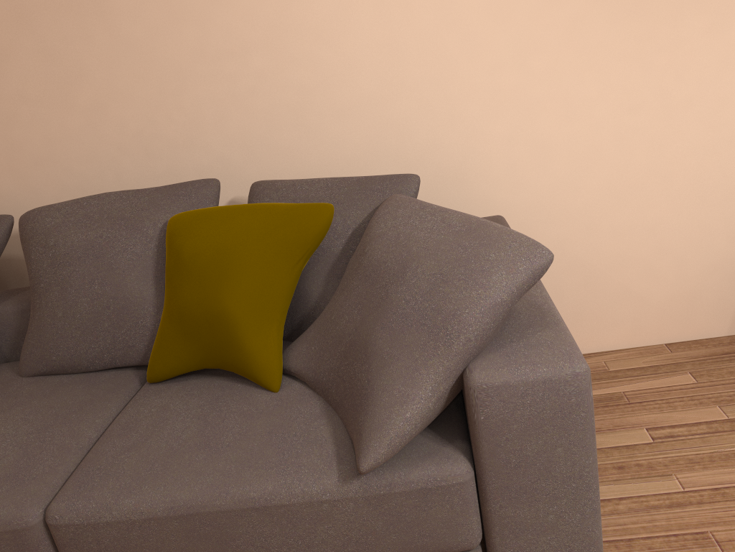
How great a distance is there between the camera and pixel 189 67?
2.53 meters

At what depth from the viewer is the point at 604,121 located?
98.8 inches

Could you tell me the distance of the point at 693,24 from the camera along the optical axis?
2376 mm

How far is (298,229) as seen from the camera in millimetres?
1811

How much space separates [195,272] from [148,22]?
1213mm

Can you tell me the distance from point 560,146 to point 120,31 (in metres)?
1.80

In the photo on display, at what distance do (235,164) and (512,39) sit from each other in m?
1.21

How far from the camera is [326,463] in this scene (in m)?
1.47

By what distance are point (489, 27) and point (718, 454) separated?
5.60 feet

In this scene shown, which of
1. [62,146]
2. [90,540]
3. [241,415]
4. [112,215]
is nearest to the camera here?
[90,540]

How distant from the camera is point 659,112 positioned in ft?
8.16

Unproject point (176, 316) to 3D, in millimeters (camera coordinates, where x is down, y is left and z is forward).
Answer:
(122, 572, 1910)

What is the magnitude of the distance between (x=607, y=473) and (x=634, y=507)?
173 millimetres

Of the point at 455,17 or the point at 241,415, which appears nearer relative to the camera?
the point at 241,415

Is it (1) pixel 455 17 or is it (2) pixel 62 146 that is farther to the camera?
(2) pixel 62 146

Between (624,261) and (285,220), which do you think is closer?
(285,220)

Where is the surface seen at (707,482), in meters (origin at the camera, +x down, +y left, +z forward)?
(0.64, -1.05, 1.97)

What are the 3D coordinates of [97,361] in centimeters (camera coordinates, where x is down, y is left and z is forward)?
(29, 91, 216)

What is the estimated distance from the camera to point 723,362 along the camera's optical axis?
8.50 ft

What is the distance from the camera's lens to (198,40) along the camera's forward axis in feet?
8.19

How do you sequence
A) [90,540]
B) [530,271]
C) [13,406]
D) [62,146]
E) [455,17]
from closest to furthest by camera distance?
[530,271], [90,540], [13,406], [455,17], [62,146]

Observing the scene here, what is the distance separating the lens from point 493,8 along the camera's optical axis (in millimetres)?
2397

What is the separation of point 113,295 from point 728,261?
2426 mm
